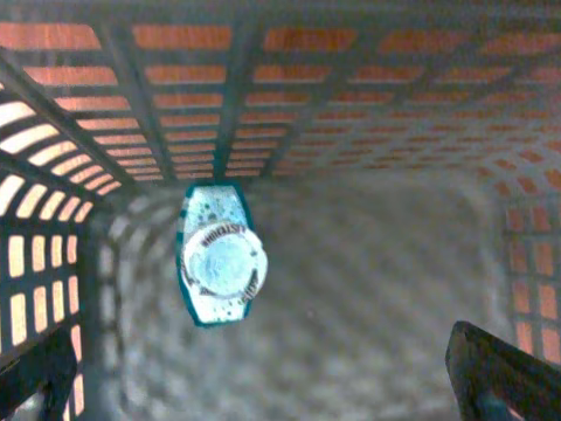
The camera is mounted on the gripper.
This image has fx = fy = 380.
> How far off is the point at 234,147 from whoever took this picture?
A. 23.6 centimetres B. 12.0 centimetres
A
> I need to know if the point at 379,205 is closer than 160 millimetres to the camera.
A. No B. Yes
A
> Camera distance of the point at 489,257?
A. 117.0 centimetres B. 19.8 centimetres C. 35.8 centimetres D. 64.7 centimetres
C
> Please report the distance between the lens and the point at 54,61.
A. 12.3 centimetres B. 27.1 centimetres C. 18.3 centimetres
A
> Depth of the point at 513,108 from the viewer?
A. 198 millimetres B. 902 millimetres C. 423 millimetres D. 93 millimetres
A
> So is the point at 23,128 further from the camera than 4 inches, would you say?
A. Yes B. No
A
